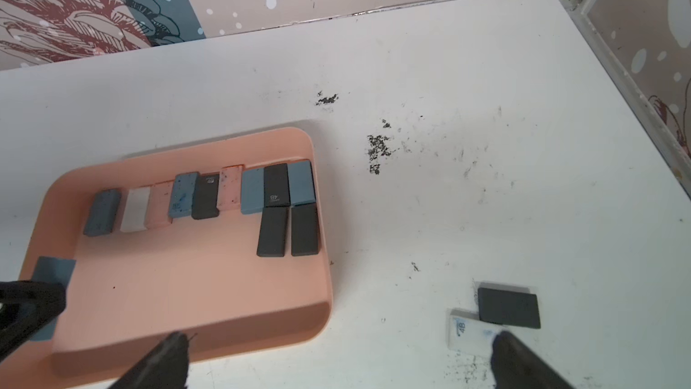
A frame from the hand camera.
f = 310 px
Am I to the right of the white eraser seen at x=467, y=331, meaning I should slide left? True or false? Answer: False
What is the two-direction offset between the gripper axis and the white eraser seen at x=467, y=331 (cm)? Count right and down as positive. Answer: (10.2, 12.9)
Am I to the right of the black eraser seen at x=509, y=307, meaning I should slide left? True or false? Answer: False
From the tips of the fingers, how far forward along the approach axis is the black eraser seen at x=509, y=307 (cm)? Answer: 11.9
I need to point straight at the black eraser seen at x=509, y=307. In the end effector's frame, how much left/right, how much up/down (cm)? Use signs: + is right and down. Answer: (13.9, 11.8)
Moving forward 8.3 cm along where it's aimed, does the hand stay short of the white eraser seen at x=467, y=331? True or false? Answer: True
